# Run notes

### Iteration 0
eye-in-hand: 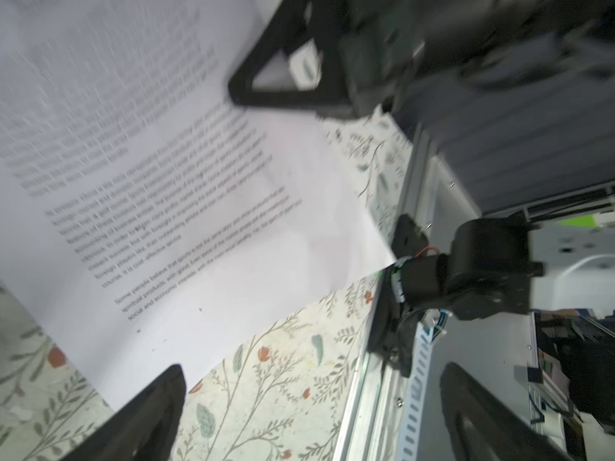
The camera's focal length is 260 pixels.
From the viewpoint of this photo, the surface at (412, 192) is 17 inches away.
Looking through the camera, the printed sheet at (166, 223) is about 7 inches away.
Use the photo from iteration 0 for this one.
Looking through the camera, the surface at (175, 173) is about 7 inches away.

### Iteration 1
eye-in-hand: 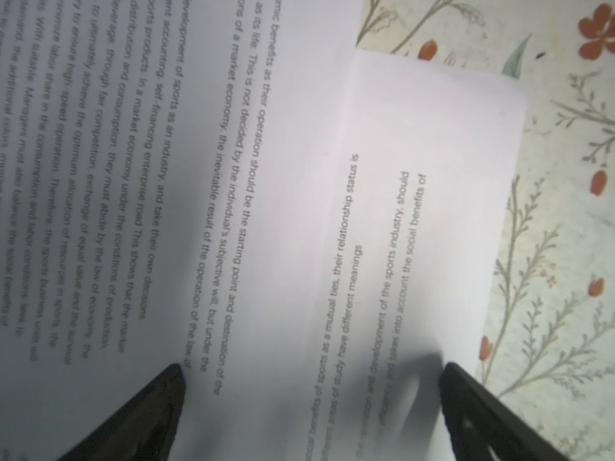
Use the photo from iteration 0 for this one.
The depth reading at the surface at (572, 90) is 15 inches.
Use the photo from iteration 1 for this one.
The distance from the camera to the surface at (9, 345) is 4 inches.

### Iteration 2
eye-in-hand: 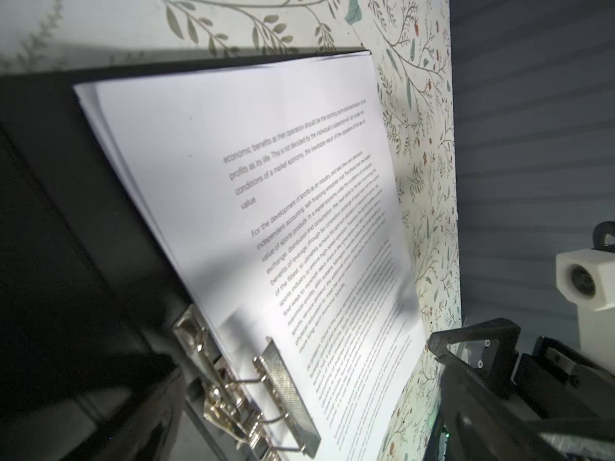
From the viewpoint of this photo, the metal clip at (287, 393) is 6 inches away.
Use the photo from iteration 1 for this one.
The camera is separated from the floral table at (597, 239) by 4 inches.

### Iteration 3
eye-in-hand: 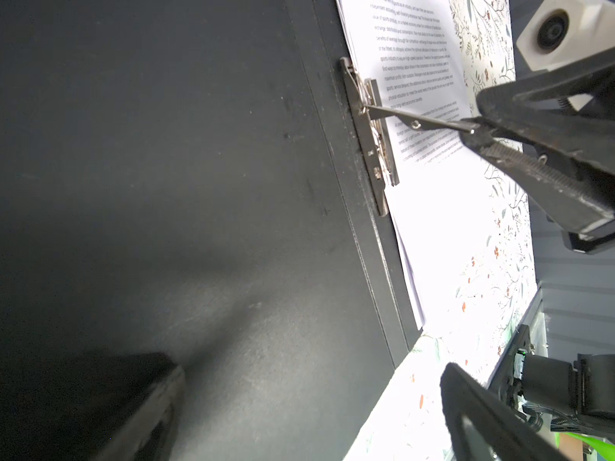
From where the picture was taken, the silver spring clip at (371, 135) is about 7 inches away.
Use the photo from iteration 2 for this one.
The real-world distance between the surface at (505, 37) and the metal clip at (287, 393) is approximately 26 inches.
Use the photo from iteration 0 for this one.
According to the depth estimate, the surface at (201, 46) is 6 inches from the camera.
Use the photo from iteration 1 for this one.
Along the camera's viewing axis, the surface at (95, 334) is 4 inches out.
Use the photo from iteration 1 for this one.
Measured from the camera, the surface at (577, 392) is 4 inches away.
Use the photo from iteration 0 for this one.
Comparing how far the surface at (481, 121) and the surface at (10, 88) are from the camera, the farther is the surface at (481, 121).
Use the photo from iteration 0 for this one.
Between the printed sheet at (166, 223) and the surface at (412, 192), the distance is 15 inches.
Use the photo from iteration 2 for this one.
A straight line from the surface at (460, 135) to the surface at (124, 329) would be 26 inches long.
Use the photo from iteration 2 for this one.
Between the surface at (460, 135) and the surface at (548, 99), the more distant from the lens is the surface at (460, 135).
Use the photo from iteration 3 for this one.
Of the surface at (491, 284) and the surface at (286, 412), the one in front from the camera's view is the surface at (286, 412).
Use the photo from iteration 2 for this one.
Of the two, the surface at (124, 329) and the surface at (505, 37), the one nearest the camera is the surface at (124, 329).
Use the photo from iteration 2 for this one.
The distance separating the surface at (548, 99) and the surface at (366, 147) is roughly 19 inches.
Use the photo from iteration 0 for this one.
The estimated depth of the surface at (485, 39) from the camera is 5 inches.
